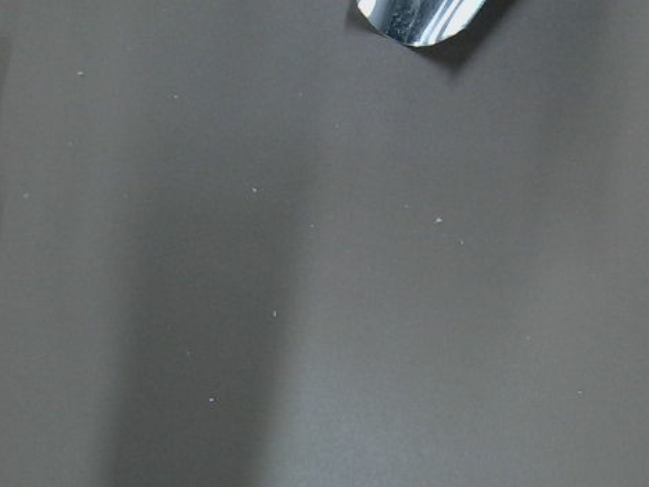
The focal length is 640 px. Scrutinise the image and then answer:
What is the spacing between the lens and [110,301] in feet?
1.187

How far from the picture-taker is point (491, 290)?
1.124 ft

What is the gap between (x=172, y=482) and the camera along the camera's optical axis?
35.6 centimetres

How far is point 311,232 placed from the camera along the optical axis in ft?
1.157

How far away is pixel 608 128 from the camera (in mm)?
339

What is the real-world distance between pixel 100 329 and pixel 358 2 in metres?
0.226

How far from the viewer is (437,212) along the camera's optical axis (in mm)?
346

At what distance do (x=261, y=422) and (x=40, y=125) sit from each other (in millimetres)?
206

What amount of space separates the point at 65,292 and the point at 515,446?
0.262 metres

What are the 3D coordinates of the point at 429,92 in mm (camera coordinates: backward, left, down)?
(-348, -57, -82)

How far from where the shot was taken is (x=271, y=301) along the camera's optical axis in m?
0.354

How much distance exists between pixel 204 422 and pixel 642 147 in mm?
281

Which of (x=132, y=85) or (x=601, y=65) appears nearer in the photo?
(x=601, y=65)

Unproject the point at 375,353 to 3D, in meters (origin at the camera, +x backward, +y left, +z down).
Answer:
(-0.348, -0.028, 0.060)

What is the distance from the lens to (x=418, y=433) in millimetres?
344

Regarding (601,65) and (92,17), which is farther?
(92,17)

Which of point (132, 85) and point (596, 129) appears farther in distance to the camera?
point (132, 85)

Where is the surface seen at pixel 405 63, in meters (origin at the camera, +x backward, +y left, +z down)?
(-0.350, -0.044, -0.098)

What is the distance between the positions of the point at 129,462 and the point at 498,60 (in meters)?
0.300

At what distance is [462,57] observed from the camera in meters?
0.347

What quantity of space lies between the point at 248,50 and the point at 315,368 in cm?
17.8
